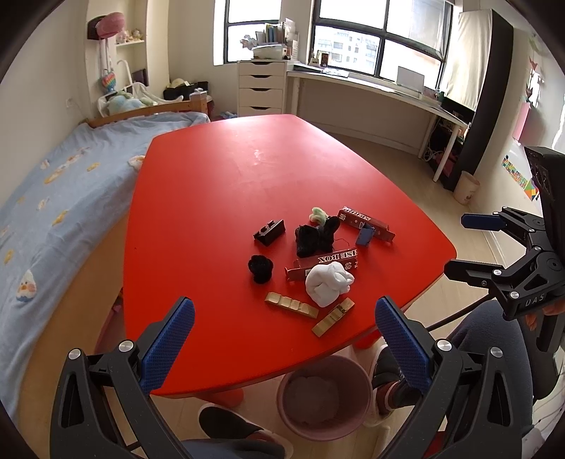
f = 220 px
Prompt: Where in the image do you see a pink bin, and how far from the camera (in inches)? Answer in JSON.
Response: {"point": [325, 395], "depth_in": 20}

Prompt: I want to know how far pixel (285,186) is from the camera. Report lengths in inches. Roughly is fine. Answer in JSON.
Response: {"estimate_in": 15}

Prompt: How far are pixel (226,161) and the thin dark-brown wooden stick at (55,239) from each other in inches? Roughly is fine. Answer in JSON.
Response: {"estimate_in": null}

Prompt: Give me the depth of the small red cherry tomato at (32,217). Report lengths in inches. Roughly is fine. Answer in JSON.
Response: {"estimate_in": null}

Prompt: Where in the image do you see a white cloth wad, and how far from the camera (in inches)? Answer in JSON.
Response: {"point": [327, 282], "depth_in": 8}

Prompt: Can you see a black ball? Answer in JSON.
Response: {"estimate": true}

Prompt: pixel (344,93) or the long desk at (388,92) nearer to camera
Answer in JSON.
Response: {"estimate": "long desk at (388,92)"}

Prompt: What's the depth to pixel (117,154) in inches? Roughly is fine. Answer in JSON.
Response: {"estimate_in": 25}

